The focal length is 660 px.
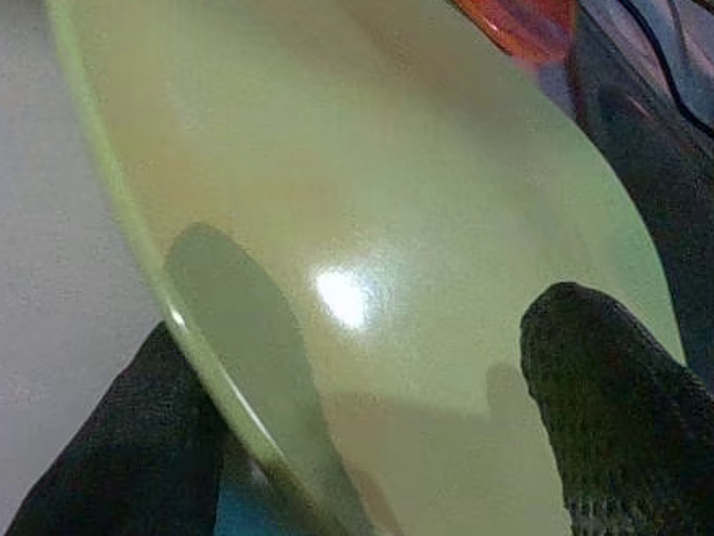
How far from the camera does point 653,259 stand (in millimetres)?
232

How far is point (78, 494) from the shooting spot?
62 millimetres

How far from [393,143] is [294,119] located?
34 millimetres

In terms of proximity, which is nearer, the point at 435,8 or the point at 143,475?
the point at 143,475

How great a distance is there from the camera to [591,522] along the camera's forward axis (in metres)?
0.080

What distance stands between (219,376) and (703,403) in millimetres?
53

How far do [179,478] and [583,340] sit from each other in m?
0.053

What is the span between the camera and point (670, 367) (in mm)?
79

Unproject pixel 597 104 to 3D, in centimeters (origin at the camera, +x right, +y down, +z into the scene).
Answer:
(14.0, -9.5, 39.5)

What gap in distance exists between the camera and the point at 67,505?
61 mm

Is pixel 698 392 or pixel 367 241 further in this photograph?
pixel 367 241

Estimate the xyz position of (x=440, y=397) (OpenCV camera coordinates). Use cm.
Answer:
(1.5, 2.4, 12.1)

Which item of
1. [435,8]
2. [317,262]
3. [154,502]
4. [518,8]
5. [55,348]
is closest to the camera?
[154,502]

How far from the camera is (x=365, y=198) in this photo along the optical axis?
140 mm

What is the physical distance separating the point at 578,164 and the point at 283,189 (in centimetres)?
14.1

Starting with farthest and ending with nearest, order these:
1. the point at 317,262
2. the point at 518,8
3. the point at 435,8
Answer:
the point at 518,8
the point at 435,8
the point at 317,262

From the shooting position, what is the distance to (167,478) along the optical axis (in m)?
0.066

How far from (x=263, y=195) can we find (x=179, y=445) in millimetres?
60

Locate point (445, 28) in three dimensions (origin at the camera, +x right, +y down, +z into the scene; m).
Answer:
(0.027, -0.074, 0.209)

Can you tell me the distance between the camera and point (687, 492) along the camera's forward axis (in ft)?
0.213

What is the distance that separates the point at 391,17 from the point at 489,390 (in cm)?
11.2

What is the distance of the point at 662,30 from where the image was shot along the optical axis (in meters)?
0.523

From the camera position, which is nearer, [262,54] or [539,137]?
[262,54]
